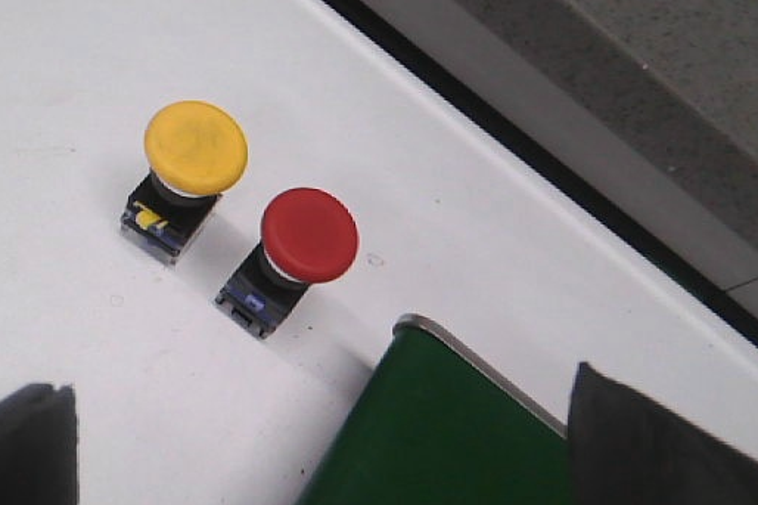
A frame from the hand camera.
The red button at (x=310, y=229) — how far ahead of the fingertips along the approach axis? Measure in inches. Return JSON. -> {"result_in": 6.3}
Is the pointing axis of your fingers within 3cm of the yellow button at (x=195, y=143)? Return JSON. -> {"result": false}
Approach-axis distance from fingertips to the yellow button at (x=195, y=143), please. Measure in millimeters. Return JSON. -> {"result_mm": 169}
